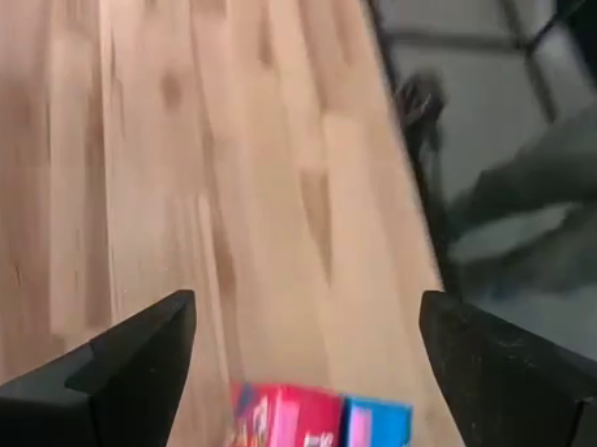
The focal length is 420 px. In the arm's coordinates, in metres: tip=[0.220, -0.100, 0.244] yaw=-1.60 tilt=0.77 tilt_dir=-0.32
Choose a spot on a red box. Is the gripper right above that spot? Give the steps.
Red box: at (288, 416)
Going straight down, the gripper lands at: (203, 378)
Gap right in the picture: about 0.035 m
Gap up in the picture: about -0.027 m
Picture right, in the arm's axes = (cos(yaw), sin(yaw)) = (cos(-1.60), sin(-1.60)) = (-0.029, -1.000)
Picture up, in the arm's axes = (-sin(yaw), cos(yaw)) = (1.000, -0.029)
Move = gap right * picture right + gap up * picture up = 0.035 * (-0.029, -1.000) + (-0.027) * (1.000, -0.029) = (-0.028, -0.034) m
Target = tip + move = (0.220, -0.100) + (-0.028, -0.034) = (0.192, -0.134) m
Length of the move = sqrt((-0.028)^2 + (-0.034)^2) = 0.044 m
Lined up (within 0.02 m)? 0.044 >= 0.02, so no
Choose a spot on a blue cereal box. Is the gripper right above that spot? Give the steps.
Blue cereal box: at (378, 418)
Going straight down, the gripper lands at: (203, 378)
Gap right in the picture: about 0.089 m
Gap up in the picture: about -0.029 m
Picture right, in the arm's axes = (cos(yaw), sin(yaw)) = (cos(-1.60), sin(-1.60)) = (-0.029, -1.000)
Picture up, in the arm's axes = (-sin(yaw), cos(yaw)) = (1.000, -0.029)
Move = gap right * picture right + gap up * picture up = 0.089 * (-0.029, -1.000) + (-0.029) * (1.000, -0.029) = (-0.032, -0.088) m
Target = tip + move = (0.220, -0.100) + (-0.032, -0.088) = (0.188, -0.188) m
Length of the move = sqrt((-0.032)^2 + (-0.088)^2) = 0.094 m
Lined up (within 0.02 m)? 0.094 >= 0.02, so no
